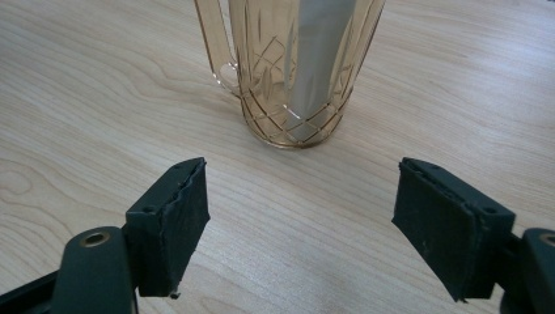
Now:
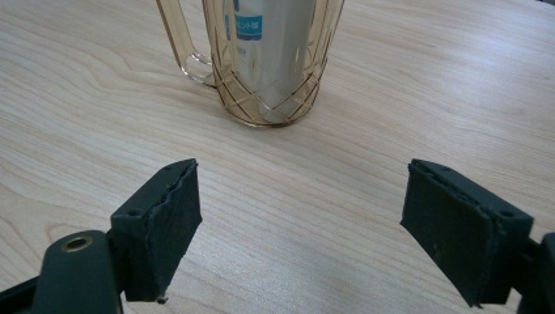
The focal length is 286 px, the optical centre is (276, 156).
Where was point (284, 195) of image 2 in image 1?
[317, 206]
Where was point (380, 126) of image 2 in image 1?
[411, 138]
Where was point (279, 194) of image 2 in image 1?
[312, 205]
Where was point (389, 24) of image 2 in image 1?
[419, 33]
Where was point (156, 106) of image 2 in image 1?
[192, 115]
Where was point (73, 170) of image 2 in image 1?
[118, 176]
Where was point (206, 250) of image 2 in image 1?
[243, 258]
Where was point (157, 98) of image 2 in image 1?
[193, 107]
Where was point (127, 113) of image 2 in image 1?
[166, 121]
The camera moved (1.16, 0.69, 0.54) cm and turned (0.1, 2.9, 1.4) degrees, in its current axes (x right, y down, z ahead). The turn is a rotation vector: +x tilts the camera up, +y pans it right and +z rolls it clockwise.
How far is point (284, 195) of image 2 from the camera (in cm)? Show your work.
Match in image 1: (317, 206)
Lens distortion: small
Corrected for the turn = (317, 206) rotated by (-0.1, -2.9, -1.4) degrees = (304, 205)
Parallax in x = 304 - 284 = 20 px
Pixels from centre = 304 - 276 = 28 px
Depth = (focal length × move right - pixels from centre × move ahead) / parallax = (286 × 1.16 - 28 × 0.54) / 20 = (331.76 - 15.12) / 20 = 316.64 / 20 = 15.8 cm
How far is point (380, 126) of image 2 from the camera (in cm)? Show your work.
Match in image 1: (411, 138)
Lens distortion: small
Corrected for the turn = (411, 138) rotated by (-0.1, -2.9, -1.4) degrees = (393, 136)
Parallax in x = 393 - 380 = 13 px
Pixels from centre = 393 - 276 = 117 px
Depth = (focal length × move right - pixels from centre × move ahead) / parallax = (286 × 1.16 - 117 × 0.54) / 13 = (331.76 - 63.18) / 13 = 268.58 / 13 = 20.7 cm
